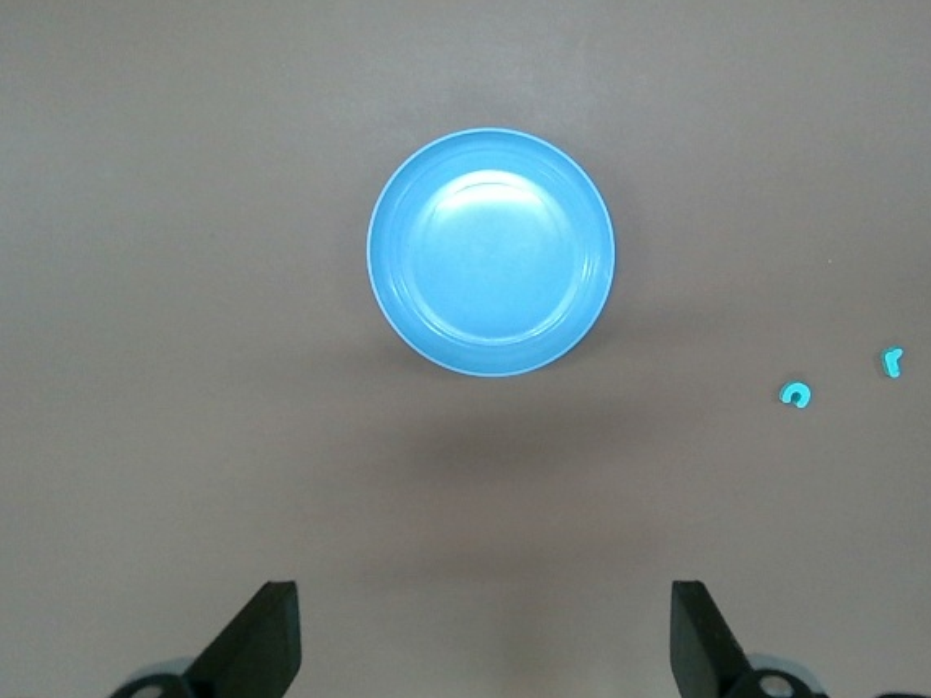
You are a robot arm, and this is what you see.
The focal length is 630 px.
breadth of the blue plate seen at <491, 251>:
19.7 centimeters
